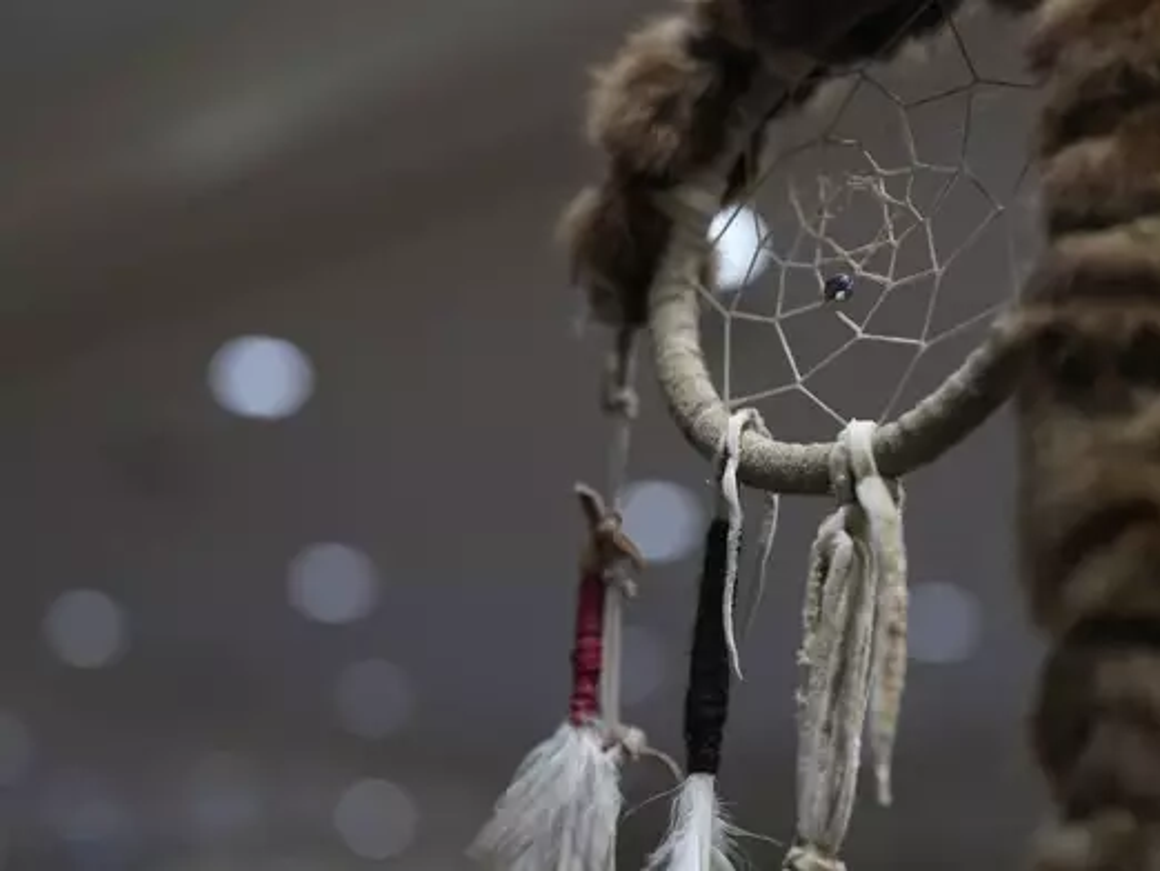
* **the wrapped hoop cord distance to camera (inches):** 36.3
